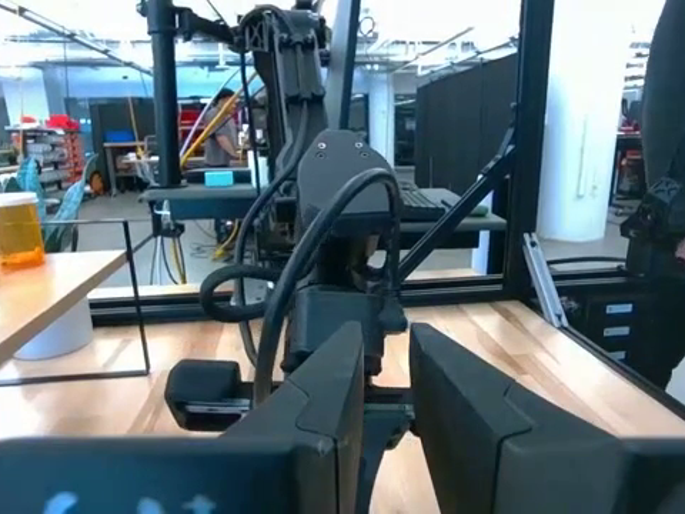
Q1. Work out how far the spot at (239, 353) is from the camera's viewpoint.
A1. That's 0.57 m.

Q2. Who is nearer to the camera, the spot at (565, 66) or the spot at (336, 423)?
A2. Closer: the spot at (336, 423)

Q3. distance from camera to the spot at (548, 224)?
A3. The depth is 3.83 m.

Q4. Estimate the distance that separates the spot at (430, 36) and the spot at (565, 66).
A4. ~1.10 m

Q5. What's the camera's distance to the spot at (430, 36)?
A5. 3.85 m from the camera.

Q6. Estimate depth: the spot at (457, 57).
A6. About 3.91 m from the camera.

